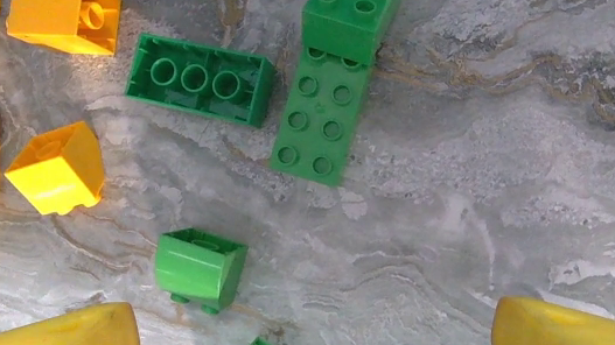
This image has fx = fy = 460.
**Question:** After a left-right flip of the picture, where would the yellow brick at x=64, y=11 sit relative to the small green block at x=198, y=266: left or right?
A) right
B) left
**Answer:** A)

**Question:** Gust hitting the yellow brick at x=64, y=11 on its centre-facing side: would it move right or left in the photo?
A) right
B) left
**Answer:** B)

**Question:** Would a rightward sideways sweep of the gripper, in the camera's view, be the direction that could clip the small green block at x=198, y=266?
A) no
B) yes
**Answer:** A)

